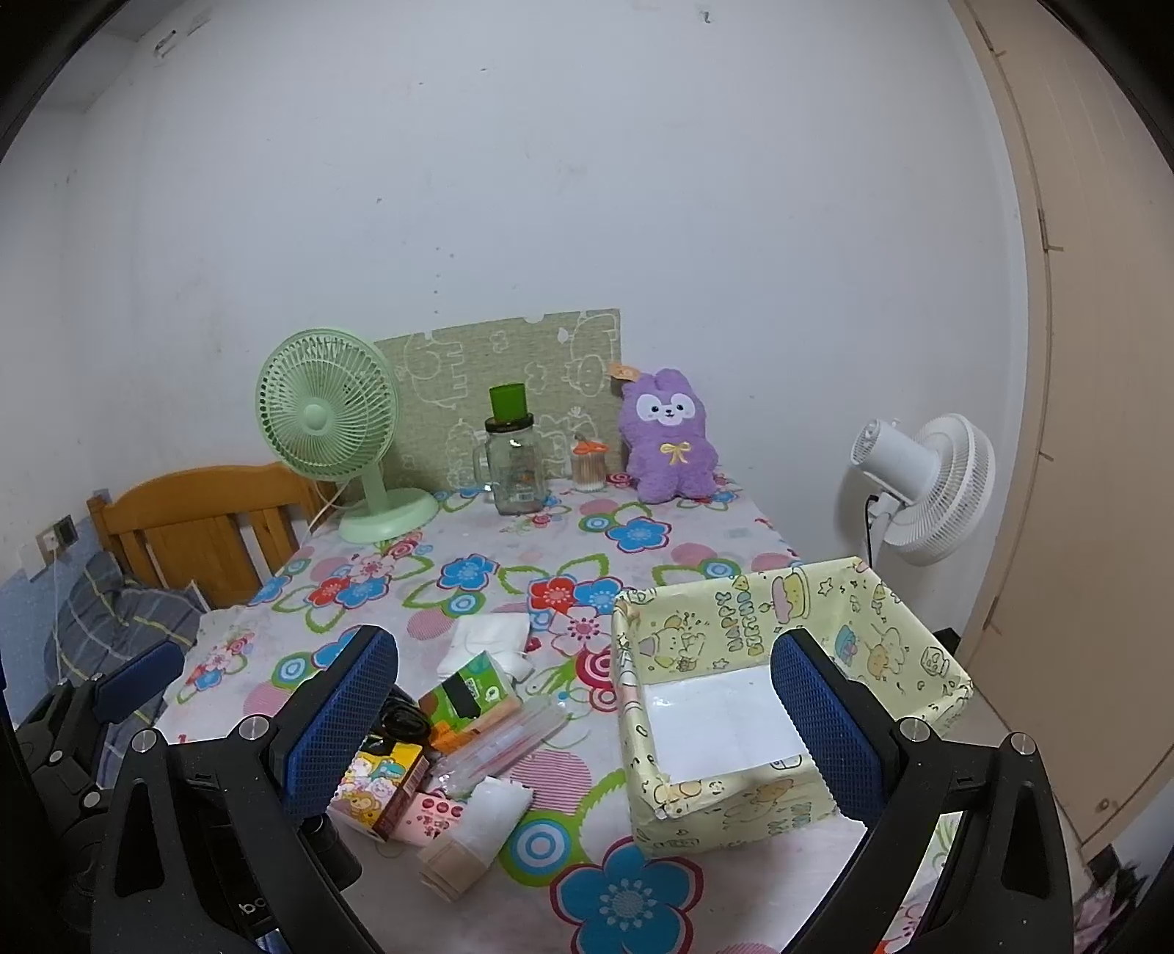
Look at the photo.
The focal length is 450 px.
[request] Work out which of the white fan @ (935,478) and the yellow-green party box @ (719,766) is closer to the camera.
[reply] yellow-green party box
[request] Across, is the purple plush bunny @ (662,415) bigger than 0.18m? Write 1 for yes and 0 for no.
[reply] 0
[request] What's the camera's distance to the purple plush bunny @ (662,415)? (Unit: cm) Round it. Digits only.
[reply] 66
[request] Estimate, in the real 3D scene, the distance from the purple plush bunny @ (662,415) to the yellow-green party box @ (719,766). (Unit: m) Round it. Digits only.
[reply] 0.51
